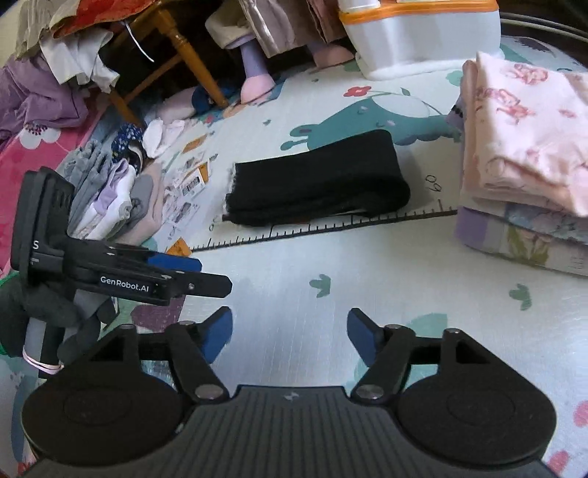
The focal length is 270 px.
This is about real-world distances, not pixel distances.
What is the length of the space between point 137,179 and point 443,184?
0.53 metres

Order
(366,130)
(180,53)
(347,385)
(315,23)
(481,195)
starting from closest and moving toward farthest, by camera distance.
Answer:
(481,195) → (347,385) → (366,130) → (315,23) → (180,53)

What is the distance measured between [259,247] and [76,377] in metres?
0.29

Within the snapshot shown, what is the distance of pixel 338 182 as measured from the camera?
0.27 meters

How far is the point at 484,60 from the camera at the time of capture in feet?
0.52

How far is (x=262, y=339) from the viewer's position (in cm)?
25.9

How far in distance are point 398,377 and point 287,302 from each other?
0.707 ft

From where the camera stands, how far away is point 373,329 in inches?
3.80

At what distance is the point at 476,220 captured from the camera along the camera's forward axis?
0.19 meters

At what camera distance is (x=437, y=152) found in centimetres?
30.3

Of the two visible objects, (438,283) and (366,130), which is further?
(366,130)

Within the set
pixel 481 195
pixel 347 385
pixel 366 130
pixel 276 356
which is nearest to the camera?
pixel 481 195

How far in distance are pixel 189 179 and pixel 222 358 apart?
0.40 metres

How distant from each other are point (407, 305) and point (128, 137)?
0.91 m

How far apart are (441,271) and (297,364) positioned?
156 millimetres

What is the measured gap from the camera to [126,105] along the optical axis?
755 mm

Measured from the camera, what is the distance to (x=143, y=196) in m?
0.45

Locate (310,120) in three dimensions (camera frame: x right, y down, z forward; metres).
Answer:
(0.035, -0.243, 0.477)

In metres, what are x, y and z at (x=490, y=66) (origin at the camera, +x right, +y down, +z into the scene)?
(0.175, -0.160, 0.150)

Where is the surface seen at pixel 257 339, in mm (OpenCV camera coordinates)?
(-34, 91, 261)

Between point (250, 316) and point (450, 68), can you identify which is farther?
point (450, 68)

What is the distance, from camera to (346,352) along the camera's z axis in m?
0.22

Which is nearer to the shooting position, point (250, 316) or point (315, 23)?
point (250, 316)
